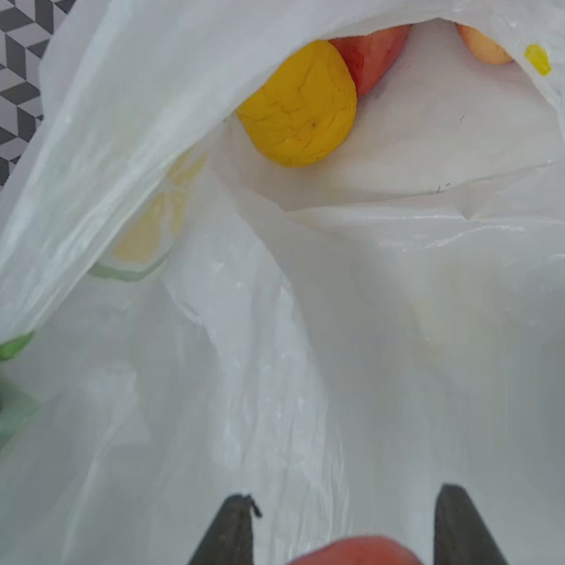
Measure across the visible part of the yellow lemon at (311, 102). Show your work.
Real span ~ 6.4 cm
Edges: (261, 153), (346, 68)
Span in pixels = sqrt((346 - 261)**2 + (153 - 68)**2) = 120 px
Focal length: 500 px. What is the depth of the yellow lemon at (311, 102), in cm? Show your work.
Depth = focal length * real span / span in pixels = 500 * 6.4 / 120 = 26.7 cm
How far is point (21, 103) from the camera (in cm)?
49.1
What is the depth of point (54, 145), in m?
0.125
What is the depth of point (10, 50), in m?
0.467
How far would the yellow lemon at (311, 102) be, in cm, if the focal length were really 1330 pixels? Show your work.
Depth = focal length * real span / span in pixels = 1330 * 6.4 / 120 = 70.9 cm
